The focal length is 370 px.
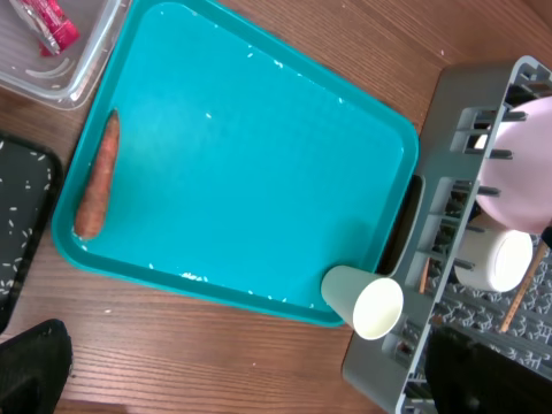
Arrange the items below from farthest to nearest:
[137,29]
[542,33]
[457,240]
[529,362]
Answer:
[529,362] → [542,33] → [457,240] → [137,29]

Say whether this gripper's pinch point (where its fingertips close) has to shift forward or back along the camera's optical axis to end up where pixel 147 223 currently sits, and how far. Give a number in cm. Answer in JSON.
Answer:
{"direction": "forward", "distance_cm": 29.9}

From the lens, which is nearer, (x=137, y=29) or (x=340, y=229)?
(x=137, y=29)

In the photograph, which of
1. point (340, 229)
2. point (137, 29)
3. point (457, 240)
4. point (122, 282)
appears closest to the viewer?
point (137, 29)

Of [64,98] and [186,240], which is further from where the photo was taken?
[186,240]

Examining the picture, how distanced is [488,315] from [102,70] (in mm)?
700

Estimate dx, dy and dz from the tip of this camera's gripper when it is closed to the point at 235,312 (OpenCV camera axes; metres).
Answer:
(-0.044, 0.098, 0.372)

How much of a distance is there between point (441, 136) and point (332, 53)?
19.3cm

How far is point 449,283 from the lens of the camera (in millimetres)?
618

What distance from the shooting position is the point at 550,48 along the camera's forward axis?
0.662 meters

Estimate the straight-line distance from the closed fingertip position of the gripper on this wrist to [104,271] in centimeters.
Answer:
32.3

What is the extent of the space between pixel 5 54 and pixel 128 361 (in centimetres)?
33.5

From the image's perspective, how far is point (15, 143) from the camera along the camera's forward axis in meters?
0.325

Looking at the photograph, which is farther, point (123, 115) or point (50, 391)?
point (123, 115)

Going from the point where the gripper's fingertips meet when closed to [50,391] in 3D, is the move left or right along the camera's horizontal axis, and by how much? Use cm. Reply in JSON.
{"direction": "left", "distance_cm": 4.5}

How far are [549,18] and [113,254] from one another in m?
0.766

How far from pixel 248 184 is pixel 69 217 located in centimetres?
19.6

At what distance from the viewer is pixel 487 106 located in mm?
487

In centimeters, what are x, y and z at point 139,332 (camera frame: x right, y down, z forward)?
(-15.5, 14.3, 41.4)

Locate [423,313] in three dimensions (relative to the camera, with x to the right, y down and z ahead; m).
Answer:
(0.186, 0.134, 0.484)

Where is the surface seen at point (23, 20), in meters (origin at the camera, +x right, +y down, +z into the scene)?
(-0.203, -0.151, 0.284)

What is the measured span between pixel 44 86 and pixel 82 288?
202 millimetres

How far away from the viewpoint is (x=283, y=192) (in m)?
0.466

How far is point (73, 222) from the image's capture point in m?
0.349

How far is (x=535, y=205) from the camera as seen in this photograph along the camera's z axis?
51.3 centimetres

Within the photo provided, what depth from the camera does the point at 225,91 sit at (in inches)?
16.13

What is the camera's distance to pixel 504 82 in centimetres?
47.7
